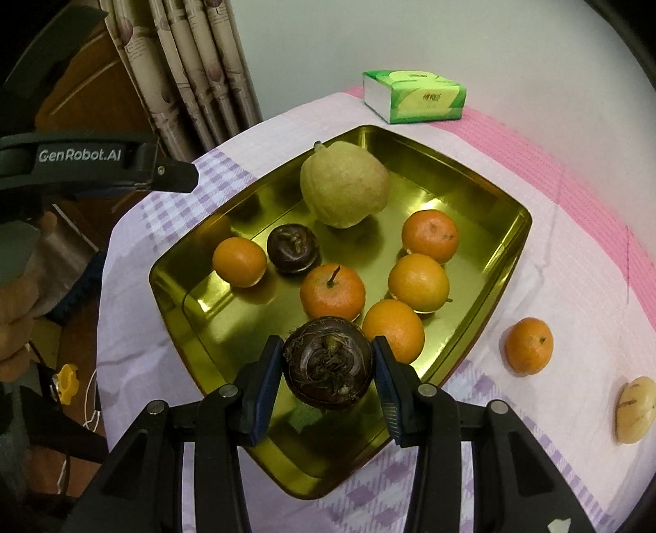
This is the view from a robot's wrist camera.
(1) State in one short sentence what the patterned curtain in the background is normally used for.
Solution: It is normally used to cover a window or doorway for privacy or to block light.
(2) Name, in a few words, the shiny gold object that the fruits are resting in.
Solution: A rectangular metallic tray.
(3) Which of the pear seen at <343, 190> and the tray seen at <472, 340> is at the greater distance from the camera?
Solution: pear
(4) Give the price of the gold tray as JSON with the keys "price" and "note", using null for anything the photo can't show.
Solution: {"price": null, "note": "The photo doesn't show what the tray cost, so I can't tell."}
